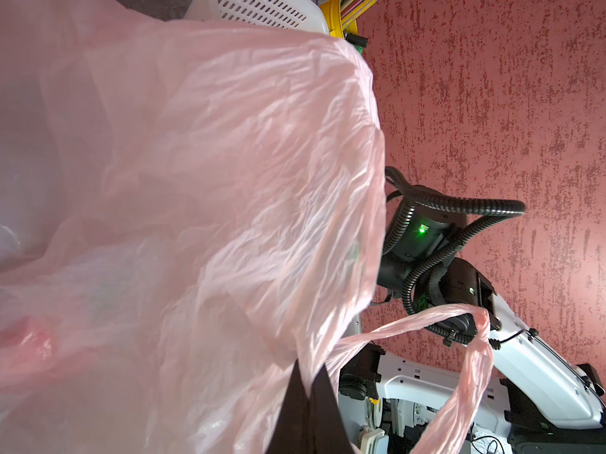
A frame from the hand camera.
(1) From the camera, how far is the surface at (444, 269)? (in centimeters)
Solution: 26.7 centimeters
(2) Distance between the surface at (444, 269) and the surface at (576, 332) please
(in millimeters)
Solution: 605 millimeters
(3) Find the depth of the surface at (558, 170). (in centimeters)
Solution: 52.7 centimeters
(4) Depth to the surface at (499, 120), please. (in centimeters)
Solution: 55.4 centimeters
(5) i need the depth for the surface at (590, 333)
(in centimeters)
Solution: 56.4 centimeters
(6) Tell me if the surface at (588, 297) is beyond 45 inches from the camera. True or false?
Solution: False
